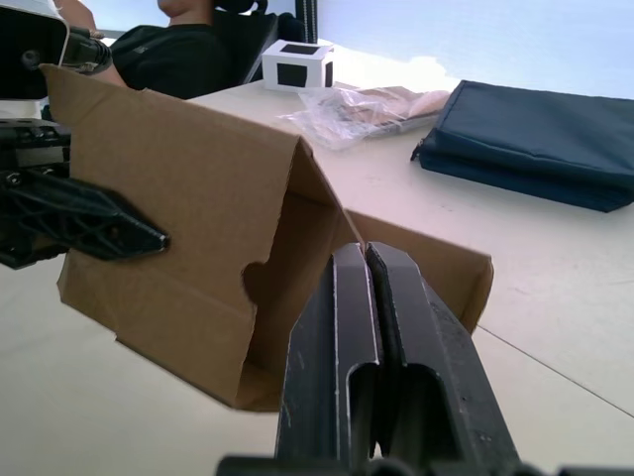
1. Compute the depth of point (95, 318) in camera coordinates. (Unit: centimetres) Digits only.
16.3
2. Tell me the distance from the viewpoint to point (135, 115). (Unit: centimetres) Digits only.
13.4
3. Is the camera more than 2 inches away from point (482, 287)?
yes
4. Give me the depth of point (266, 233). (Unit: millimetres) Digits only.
122
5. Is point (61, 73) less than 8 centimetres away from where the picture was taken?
no
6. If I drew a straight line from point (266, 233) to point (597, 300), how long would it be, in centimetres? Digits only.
29.5
